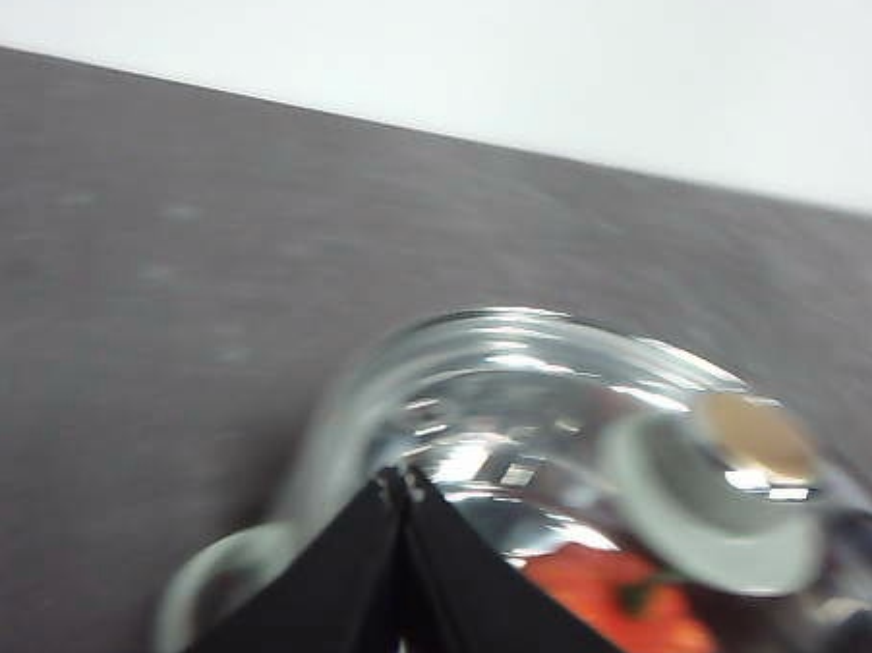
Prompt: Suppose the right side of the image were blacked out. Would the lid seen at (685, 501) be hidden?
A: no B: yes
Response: B: yes

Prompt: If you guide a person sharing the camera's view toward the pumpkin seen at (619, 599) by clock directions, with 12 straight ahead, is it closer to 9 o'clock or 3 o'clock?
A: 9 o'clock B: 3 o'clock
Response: B: 3 o'clock

